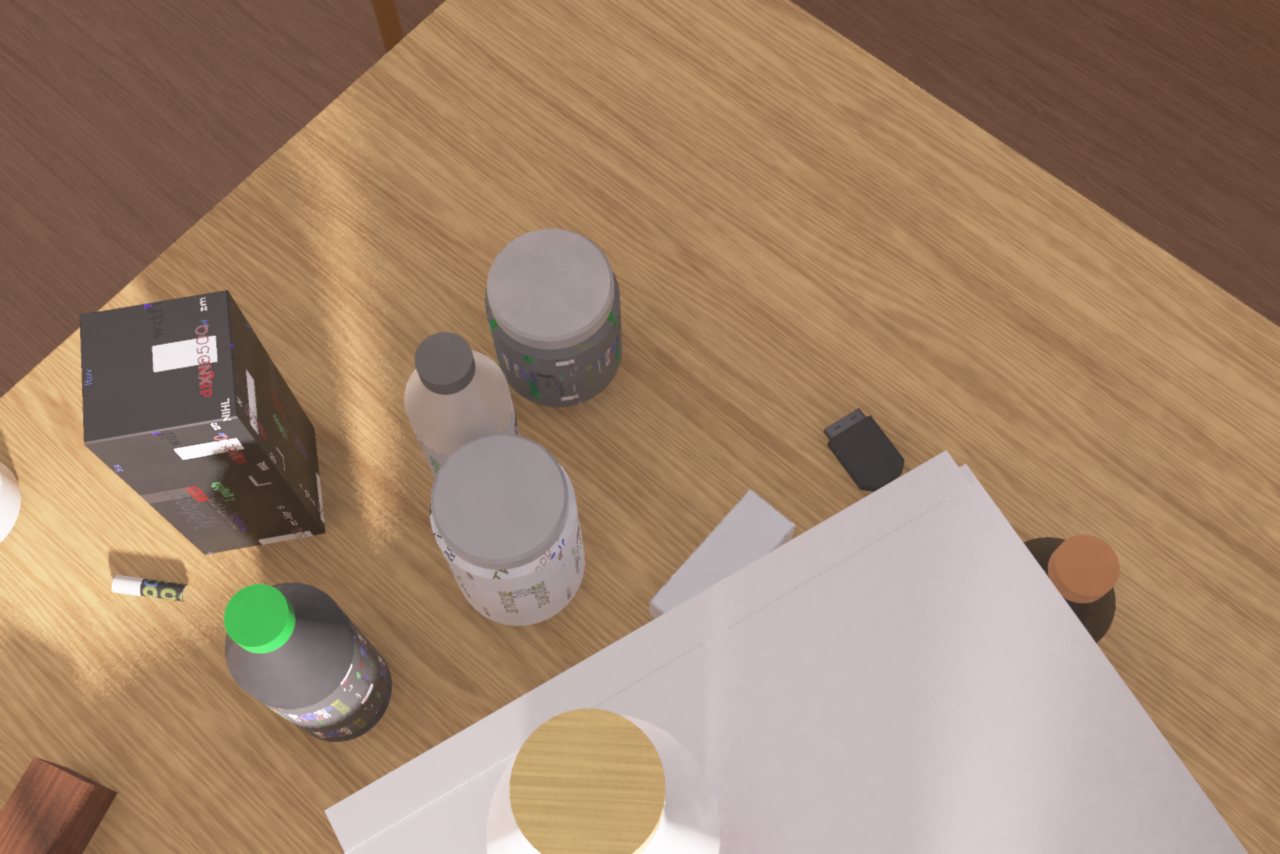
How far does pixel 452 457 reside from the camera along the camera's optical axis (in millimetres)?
704

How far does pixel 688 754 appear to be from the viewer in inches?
13.67

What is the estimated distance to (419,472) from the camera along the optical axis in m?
0.84

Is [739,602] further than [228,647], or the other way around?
[228,647]

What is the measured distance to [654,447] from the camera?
2.772ft

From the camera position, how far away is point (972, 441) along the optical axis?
845mm

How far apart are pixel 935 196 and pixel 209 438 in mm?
510

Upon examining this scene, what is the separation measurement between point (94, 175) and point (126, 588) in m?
1.04

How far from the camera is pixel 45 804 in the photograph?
72.3 centimetres

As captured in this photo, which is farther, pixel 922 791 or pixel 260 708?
pixel 260 708

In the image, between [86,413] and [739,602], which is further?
[86,413]

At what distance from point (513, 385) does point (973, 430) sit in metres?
0.29

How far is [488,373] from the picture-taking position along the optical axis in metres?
0.72

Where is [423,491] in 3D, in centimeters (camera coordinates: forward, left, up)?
(83.5, 13.5, -4.0)

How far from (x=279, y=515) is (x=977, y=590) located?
43.6 centimetres

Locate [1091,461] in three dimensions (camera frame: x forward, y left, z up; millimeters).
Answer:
(839, -283, -22)

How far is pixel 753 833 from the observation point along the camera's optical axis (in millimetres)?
475

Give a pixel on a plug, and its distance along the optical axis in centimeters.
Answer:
(864, 451), 83.1 centimeters

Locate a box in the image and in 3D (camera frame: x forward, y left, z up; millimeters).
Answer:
(200, 422), at (648, 213, 2)
